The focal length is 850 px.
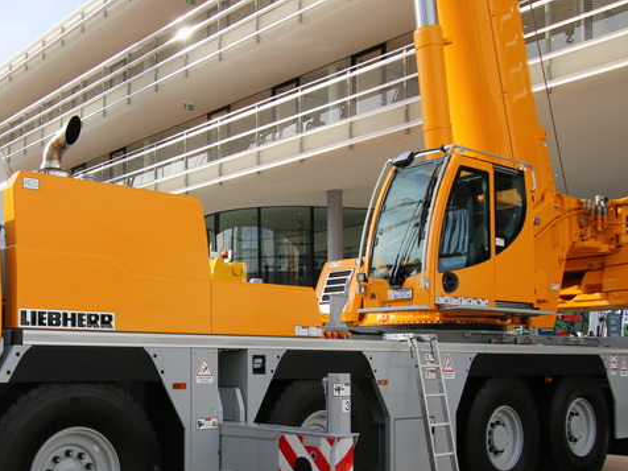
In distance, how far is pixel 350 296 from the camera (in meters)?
9.40

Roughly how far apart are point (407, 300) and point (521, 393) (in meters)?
1.45

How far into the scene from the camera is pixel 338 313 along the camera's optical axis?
9.43 metres

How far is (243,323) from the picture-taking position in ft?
21.1

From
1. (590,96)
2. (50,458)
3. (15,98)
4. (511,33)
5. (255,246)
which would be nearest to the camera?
(50,458)

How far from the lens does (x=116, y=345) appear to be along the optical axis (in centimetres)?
544

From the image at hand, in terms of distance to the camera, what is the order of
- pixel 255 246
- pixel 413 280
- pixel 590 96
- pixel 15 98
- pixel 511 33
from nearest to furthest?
pixel 413 280
pixel 511 33
pixel 590 96
pixel 255 246
pixel 15 98

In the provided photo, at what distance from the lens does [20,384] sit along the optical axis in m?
5.15

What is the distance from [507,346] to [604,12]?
736 centimetres

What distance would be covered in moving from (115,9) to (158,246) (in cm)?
2390

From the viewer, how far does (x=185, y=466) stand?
5765mm

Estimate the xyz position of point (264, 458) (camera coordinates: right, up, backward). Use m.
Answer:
(-0.33, -1.49, -5.64)

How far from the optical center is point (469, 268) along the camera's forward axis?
878 cm

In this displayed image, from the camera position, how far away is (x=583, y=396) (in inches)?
378

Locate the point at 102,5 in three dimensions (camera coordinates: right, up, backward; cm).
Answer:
(-722, 783, -2852)

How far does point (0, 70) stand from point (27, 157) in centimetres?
722

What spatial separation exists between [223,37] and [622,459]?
47.0 feet

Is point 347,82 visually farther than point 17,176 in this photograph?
Yes

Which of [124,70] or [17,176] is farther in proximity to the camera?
[124,70]

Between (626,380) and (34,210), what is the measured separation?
765cm

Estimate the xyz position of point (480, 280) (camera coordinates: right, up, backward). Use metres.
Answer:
(1.68, -0.46, -8.84)

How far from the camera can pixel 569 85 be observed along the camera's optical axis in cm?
1318

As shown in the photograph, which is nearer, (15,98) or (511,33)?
(511,33)
